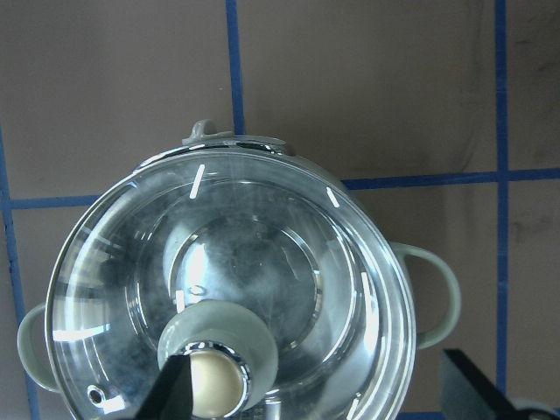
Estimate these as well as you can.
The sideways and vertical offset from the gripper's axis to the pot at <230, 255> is 5.7 centimeters left and 0.1 centimeters up.
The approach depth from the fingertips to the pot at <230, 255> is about 19.2 centimeters.
